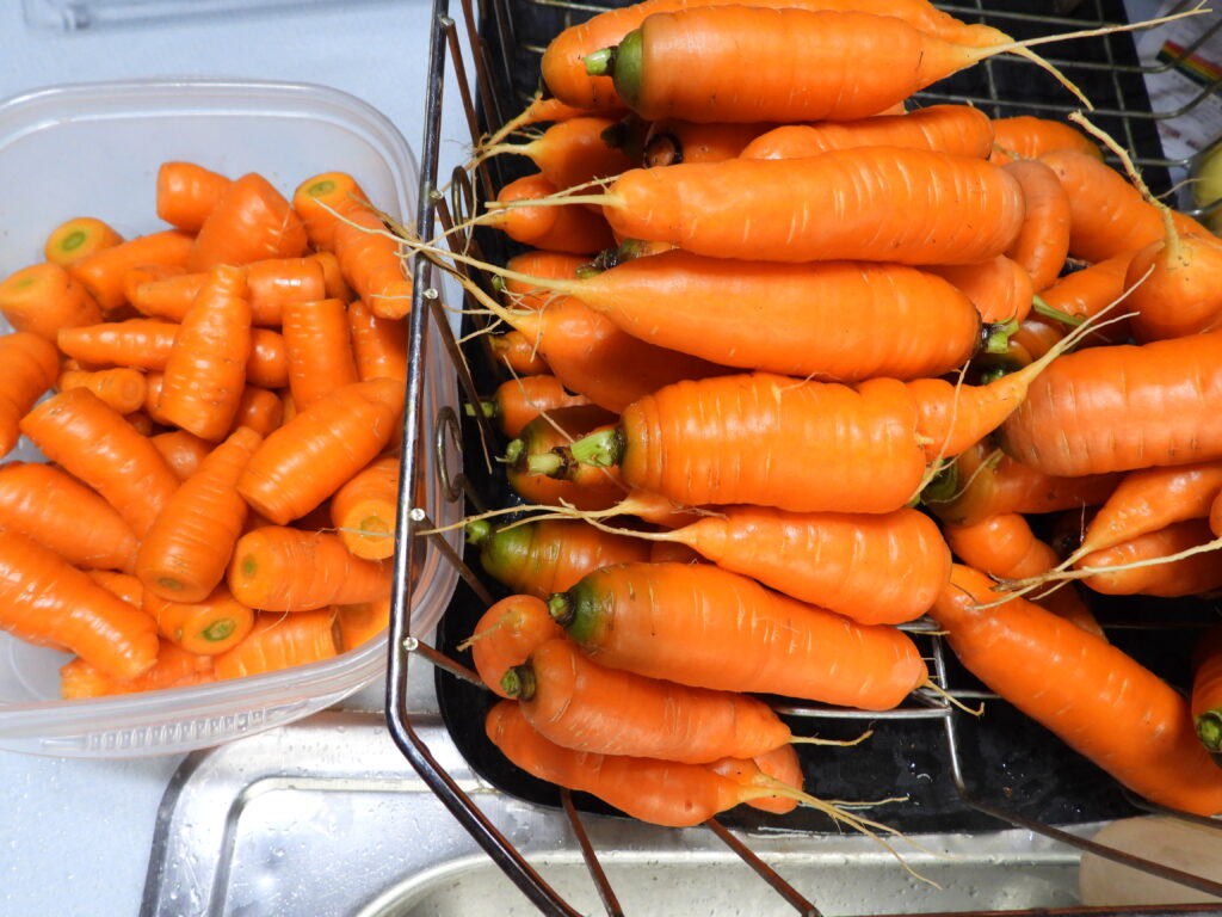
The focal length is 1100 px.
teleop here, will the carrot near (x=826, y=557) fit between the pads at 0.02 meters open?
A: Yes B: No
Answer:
B
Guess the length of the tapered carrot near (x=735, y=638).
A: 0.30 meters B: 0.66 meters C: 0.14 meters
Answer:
C
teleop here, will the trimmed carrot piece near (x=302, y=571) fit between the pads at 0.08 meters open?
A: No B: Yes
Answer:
B
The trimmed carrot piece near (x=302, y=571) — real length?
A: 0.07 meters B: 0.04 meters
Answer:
A
